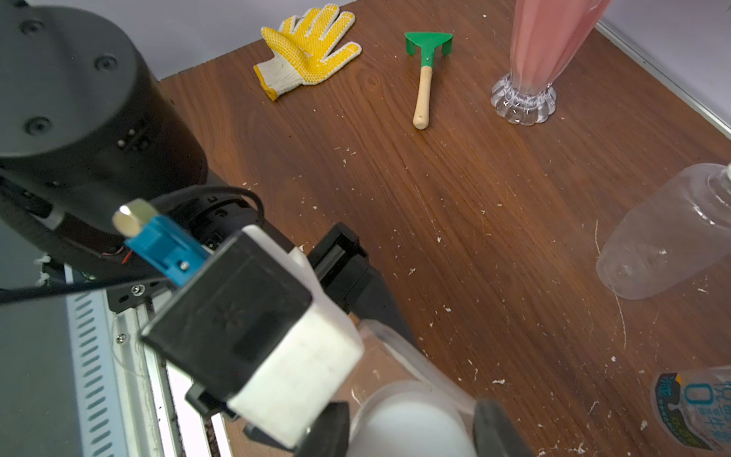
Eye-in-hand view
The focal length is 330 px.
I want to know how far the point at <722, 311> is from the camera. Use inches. 12.6 inches, roughly.
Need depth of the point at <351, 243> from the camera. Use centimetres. The depth is 17.6 centimetres.
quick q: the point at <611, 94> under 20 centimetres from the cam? no
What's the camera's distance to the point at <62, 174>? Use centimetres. Somewhere near 13.8 centimetres.
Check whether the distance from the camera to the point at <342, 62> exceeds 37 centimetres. yes
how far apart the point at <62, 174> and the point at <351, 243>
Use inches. Close to 4.7 inches.
